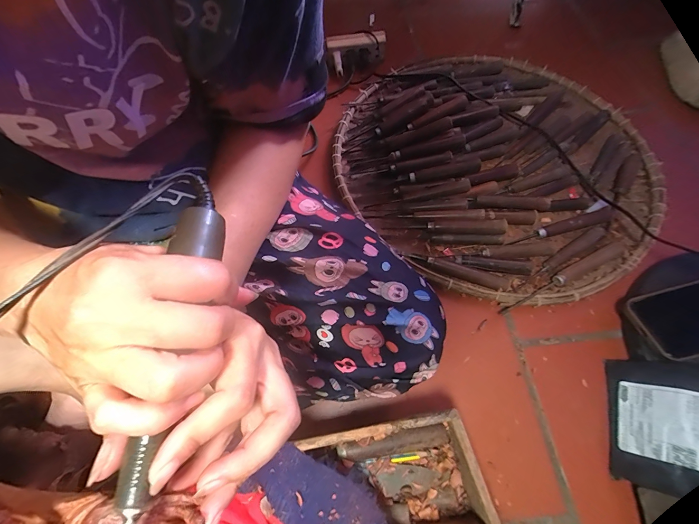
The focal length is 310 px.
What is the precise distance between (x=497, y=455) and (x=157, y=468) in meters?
0.36

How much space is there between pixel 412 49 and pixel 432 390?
69.9 centimetres

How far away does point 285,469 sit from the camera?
0.25 metres

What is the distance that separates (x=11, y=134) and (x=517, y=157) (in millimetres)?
611

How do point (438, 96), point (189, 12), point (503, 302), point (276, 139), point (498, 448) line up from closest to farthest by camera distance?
point (189, 12) → point (276, 139) → point (498, 448) → point (503, 302) → point (438, 96)

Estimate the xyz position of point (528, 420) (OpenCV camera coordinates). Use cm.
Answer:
(21.2, 18.7, 36.7)

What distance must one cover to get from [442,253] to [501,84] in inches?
13.77

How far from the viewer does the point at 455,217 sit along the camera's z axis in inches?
18.19

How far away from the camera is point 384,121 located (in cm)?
55.9

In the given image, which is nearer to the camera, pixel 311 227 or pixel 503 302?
pixel 311 227

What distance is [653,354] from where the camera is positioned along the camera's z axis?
0.36 m

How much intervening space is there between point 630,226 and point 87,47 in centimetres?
60.9

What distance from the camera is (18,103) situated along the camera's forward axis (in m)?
0.16

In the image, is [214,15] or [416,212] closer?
[214,15]

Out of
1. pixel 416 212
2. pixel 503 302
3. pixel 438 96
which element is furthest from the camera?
pixel 438 96

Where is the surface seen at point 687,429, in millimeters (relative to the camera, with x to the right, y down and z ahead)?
(324, 161, 297)

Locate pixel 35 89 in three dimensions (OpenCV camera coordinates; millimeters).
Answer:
(-157, -86, 155)

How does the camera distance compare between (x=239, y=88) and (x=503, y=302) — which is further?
(x=503, y=302)

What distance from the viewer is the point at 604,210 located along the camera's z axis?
0.46 m

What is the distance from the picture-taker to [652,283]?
0.40 m

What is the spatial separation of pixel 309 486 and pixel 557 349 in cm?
34.4

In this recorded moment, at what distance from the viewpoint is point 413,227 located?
1.583ft

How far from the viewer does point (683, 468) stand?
0.29m
